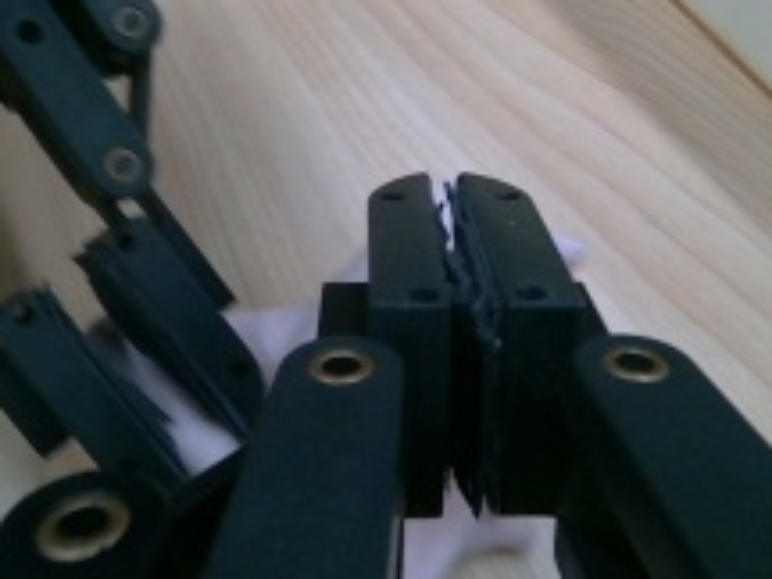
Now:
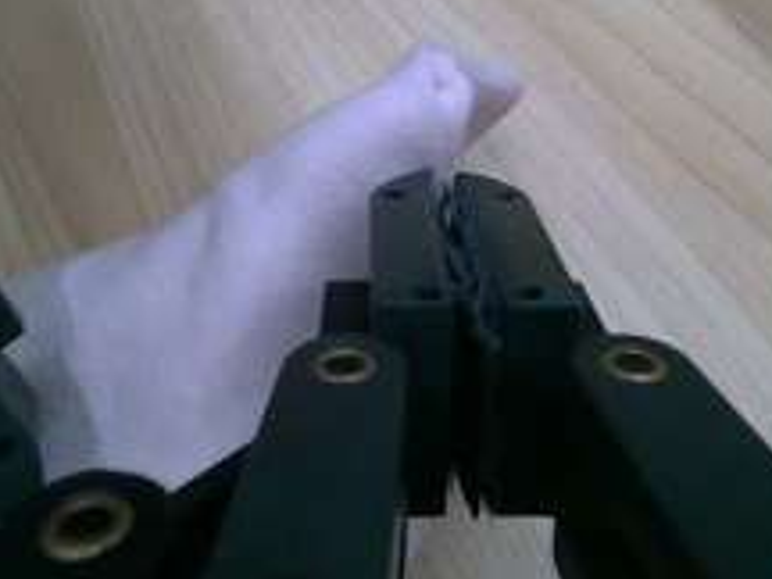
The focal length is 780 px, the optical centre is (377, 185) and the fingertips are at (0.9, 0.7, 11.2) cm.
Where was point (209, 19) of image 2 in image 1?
[284, 178]
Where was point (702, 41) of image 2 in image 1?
[686, 194]
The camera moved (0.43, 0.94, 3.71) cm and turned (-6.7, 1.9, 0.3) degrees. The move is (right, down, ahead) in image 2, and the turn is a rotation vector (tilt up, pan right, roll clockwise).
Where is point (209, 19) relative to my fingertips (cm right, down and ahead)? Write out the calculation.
In image 1: (284, 178)
Lens distortion: small
With the camera's turn undone = (284, 178) rotated by (6.7, -1.9, -0.3) degrees = (257, 87)
Shift in y = 87 - 19 = 68 px
Pixels from centre = 87 - 185 = -98 px
Depth = (focal length · move down - pixels from centre · move ahead) / shift = (780 · 0.94 - (-98) · 3.71) / 68 = (733.2 - (-363.58)) / 68 = 1096.78 / 68 = 16.1 cm
Right of the camera = (x - centre x) · depth / focal length = (209 - 377) · 16.1 / 780 = -3.5 cm
Down from the camera = (y - centre y) · depth / focal length = (19 - 185) · 16.1 / 780 = -3.4 cm
From the fingertips = (right, down, depth) - fingertips = (-3.5, -3.4, 16.1) - (0.9, 0.7, 11.2) = (-4.4, -4.1, 4.9) cm
Would closing now pinch that exact spot? no
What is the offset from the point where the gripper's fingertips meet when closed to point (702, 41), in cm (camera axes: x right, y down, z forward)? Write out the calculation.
In image 1: (686, 194)
Lens distortion: small
With the camera's turn undone = (686, 194) rotated by (6.7, -1.9, -0.3) degrees = (658, 101)
Shift in y = 101 - 41 = 60 px
Pixels from centre = 101 - 185 = -84 px
Depth = (focal length · move down - pixels from centre · move ahead) / shift = (780 · 0.94 - (-84) · 3.71) / 60 = (733.2 - (-311.64)) / 60 = 1044.84 / 60 = 17.4 cm
Right of the camera = (x - centre x) · depth / focal length = (702 - 377) · 17.4 / 780 = 7.2 cm
Down from the camera = (y - centre y) · depth / focal length = (41 - 185) · 17.4 / 780 = -3.2 cm
From the fingertips = (right, down, depth) - fingertips = (7.2, -3.2, 17.4) - (0.9, 0.7, 11.2) = (6.3, -3.9, 6.2) cm
Would closing now pinch that exact spot? no
